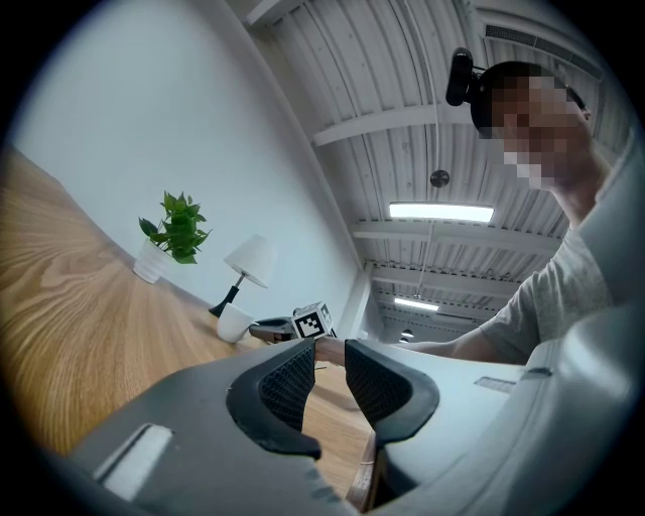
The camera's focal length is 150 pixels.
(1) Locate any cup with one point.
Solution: [233, 324]
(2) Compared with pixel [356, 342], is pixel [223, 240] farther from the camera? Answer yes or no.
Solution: yes
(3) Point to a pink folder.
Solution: not in frame
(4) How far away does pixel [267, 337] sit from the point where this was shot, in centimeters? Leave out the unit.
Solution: 32.1
